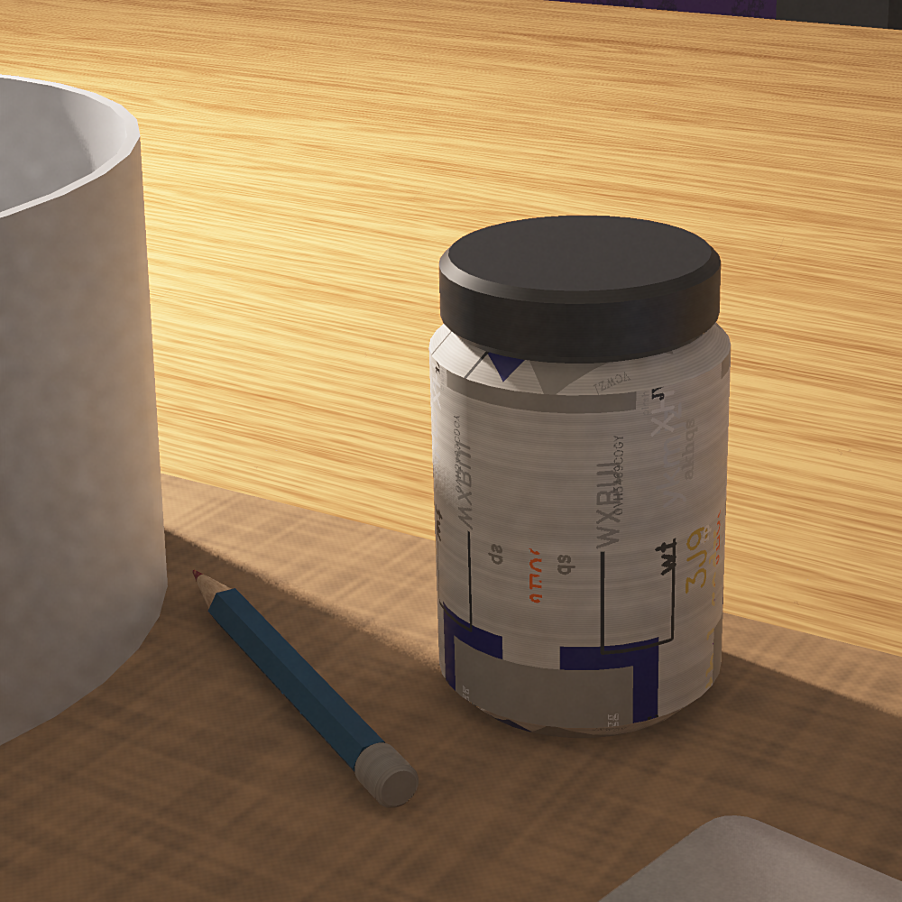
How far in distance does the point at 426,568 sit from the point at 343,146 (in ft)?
1.517

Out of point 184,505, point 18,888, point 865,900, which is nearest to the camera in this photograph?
point 865,900

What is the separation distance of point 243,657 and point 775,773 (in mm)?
129

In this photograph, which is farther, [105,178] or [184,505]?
[184,505]

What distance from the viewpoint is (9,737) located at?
42.5 cm

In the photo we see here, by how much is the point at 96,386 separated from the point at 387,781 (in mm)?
109

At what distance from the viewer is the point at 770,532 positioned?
20.29 inches

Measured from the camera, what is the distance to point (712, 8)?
3302 mm

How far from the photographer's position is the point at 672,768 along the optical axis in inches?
16.05

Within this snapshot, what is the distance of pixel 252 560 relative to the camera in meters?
0.506

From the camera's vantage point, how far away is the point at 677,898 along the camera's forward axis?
34.6 centimetres

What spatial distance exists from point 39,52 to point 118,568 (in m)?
0.780

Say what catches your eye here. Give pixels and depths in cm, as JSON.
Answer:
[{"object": "pencil", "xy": [312, 696], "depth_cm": 42.2}]

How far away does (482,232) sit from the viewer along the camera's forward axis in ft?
1.377

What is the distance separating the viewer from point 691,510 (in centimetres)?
40.2

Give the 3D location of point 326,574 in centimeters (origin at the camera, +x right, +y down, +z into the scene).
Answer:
(-3.2, 3.1, 49.8)

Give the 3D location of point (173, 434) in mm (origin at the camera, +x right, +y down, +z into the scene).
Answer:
(-84, -5, 591)
